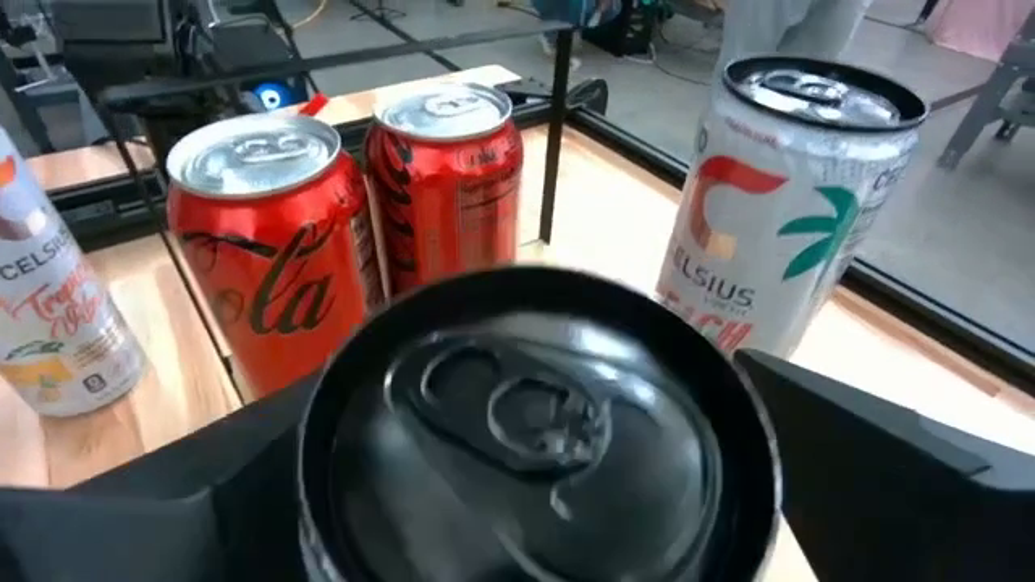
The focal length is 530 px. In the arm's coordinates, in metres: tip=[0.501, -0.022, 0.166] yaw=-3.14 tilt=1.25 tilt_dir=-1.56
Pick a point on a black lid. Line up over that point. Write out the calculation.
Black lid: at (519, 458)
Going straight down, the gripper lands at: (565, 376)
Gap right in the image ~ -0.009 m
Gap up in the image ~ -0.032 m
Image right, in the arm's axes = (cos(yaw), sin(yaw)) = (cos(-3.14), sin(-3.14)) = (-1.000, -0.002)
Image up, in the arm's axes = (-sin(yaw), cos(yaw)) = (0.002, -1.000)
Move = gap right * image right + gap up * image up = -0.009 * (-1.000, -0.002) + (-0.032) * (0.002, -1.000) = (0.009, 0.032) m
New position = tip + move = (0.501, -0.022) + (0.009, 0.032) = (0.510, 0.010) m
Distance to move = sqrt(0.009**2 + 0.032**2) = 0.033 m
Lined up to begin with (within 0.02 m)? 0.033 >= 0.02, so no
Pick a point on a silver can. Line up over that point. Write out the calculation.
Silver can: at (806, 128)
Going straight down, the gripper lands at: (565, 376)
Gap right in the image ~ 0.064 m
Gap up in the image ~ 0.057 m
Image right, in the arm's axes = (cos(yaw), sin(yaw)) = (cos(-3.14), sin(-3.14)) = (-1.000, -0.002)
Image up, in the arm's axes = (-sin(yaw), cos(yaw)) = (0.002, -1.000)
Move = gap right * image right + gap up * image up = 0.064 * (-1.000, -0.002) + 0.057 * (0.002, -1.000) = (-0.064, -0.057) m
New position = tip + move = (0.501, -0.022) + (-0.064, -0.057) = (0.437, -0.079) m
Distance to move = sqrt((-0.064)**2 + (-0.057)**2) = 0.086 m
Lined up to begin with (within 0.02 m)? 0.086 >= 0.02, so no
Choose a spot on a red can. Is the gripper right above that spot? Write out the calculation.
Red can: at (267, 193)
Going straight down, the gripper lands at: (565, 376)
Gap right in the image ~ -0.085 m
Gap up in the image ~ 0.066 m
Image right, in the arm's axes = (cos(yaw), sin(yaw)) = (cos(-3.14), sin(-3.14)) = (-1.000, -0.002)
Image up, in the arm's axes = (-sin(yaw), cos(yaw)) = (0.002, -1.000)
Move = gap right * image right + gap up * image up = -0.085 * (-1.000, -0.002) + 0.066 * (0.002, -1.000) = (0.085, -0.066) m
New position = tip + move = (0.501, -0.022) + (0.085, -0.066) = (0.586, -0.088) m
Distance to move = sqrt(0.085**2 + (-0.066)**2) = 0.108 m
Lined up (within 0.02 m)? 0.108 >= 0.02, so no
